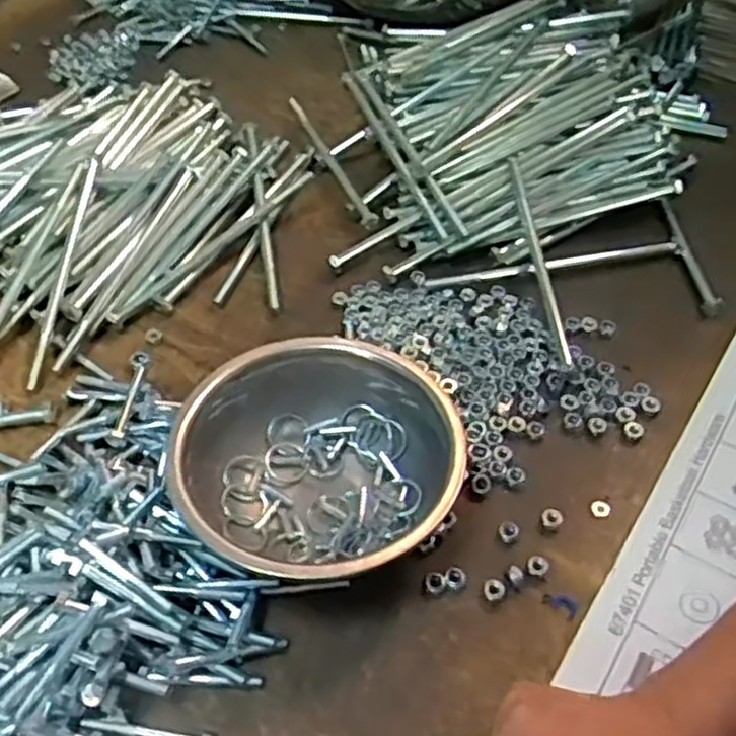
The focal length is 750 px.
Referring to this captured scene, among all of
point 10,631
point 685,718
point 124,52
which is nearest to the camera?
point 685,718

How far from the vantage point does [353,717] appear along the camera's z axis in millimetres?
422

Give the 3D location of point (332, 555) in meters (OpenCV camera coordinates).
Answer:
(-0.022, 0.115, 0.464)

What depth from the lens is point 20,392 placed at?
58.9 centimetres

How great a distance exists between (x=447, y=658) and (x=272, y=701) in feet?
0.34

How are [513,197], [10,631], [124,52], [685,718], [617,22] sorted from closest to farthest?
1. [685,718]
2. [10,631]
3. [513,197]
4. [617,22]
5. [124,52]

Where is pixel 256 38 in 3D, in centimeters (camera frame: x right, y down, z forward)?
(-14.3, -42.6, 97.3)

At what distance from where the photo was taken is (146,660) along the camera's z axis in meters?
0.43

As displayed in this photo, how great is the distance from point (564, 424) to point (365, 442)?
14.7 centimetres

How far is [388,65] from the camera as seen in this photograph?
0.79m

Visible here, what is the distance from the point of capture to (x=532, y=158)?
0.71m

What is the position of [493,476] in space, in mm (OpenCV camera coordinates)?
(86, 75, 517)

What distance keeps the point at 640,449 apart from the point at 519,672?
0.19m

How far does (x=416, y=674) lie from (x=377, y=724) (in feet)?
0.11

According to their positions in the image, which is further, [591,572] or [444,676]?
[591,572]

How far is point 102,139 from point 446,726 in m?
0.60

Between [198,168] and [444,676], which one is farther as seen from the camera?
[198,168]

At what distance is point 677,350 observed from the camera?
597 mm

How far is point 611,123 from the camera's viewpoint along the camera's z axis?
2.376 feet

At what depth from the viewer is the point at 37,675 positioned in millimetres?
401

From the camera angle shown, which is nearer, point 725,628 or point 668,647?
point 725,628

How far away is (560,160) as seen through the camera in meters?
0.71

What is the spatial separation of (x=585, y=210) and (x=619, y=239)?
0.04 m
